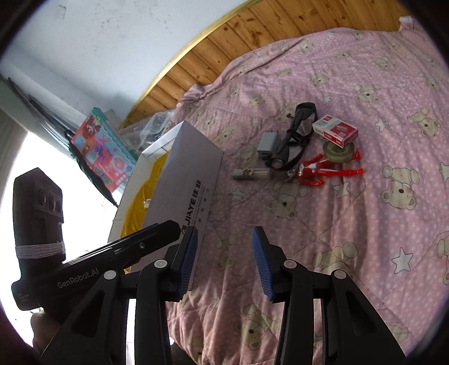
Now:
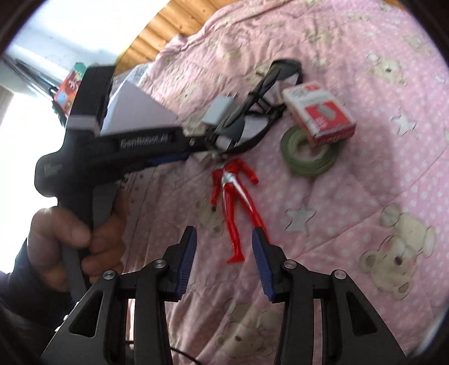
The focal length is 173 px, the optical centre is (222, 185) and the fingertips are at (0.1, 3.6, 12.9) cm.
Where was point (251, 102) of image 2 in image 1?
[290, 136]
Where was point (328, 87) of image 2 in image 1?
[335, 116]
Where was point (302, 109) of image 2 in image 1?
[329, 131]
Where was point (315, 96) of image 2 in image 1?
[332, 122]
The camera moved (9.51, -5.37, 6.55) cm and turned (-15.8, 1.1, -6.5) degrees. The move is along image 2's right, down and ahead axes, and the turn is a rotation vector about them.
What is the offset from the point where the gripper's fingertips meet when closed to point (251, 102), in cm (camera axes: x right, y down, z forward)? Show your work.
Same point in image 1: (290, 136)
Lens distortion: too large to triangulate
Estimated depth: about 15.4 cm
Right of the camera: about 2.8 cm
Down from the camera: about -8.1 cm
Offset = (right, down, depth) - fingertips = (2.8, -8.1, 15.4) - (0.1, 3.6, 12.9) = (2.7, -11.7, 2.5) cm
Between the fingers? no
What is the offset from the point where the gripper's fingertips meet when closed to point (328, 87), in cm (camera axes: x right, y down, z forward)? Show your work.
Same point in image 1: (335, 116)
Lens distortion: too large to triangulate
Estimated depth: about 13.0 cm
Right of the camera: about 10.8 cm
Down from the camera: about -10.0 cm
Offset = (right, down, depth) - fingertips = (10.8, -10.0, 13.0) - (0.1, 3.6, 12.9) = (10.7, -13.6, 0.1) cm
Between the fingers? no
